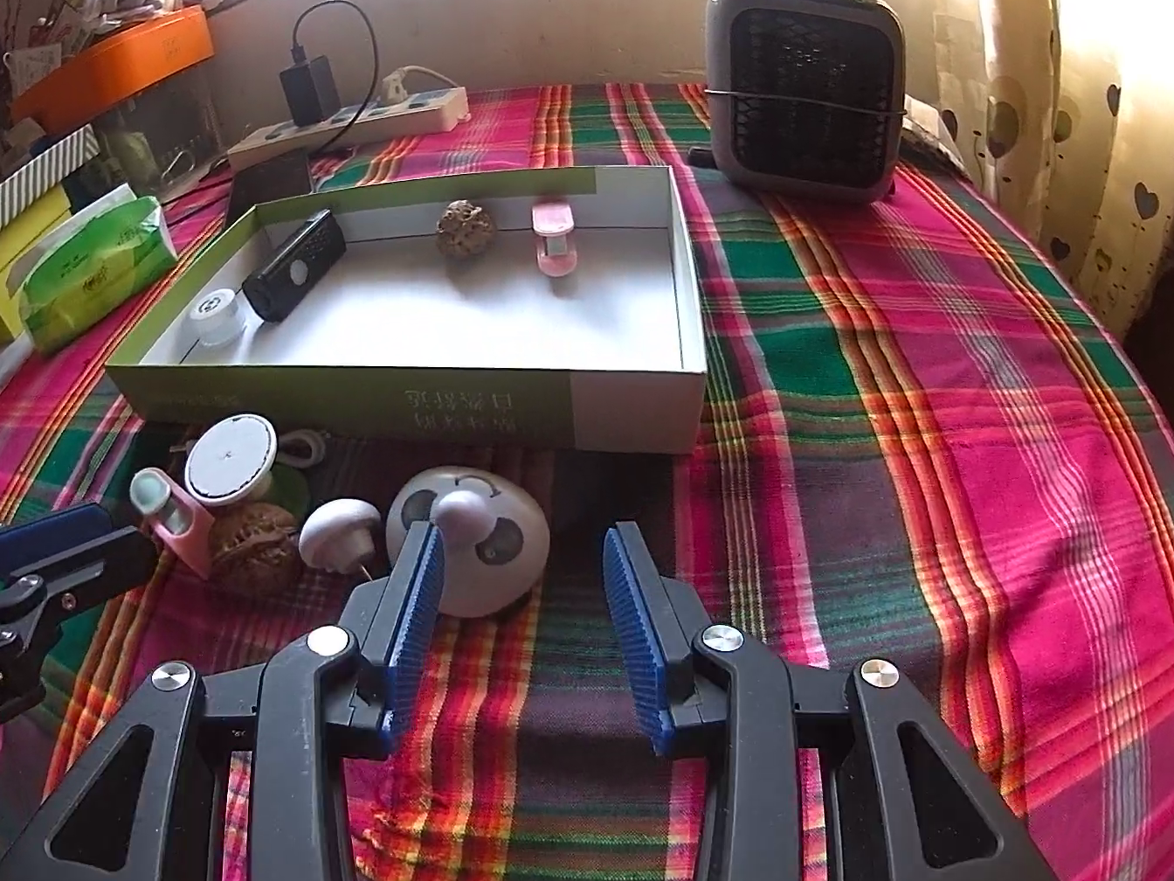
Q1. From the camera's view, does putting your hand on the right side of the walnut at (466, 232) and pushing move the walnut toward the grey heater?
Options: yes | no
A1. no

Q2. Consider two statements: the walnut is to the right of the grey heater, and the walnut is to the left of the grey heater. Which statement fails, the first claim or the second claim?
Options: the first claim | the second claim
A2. the first claim

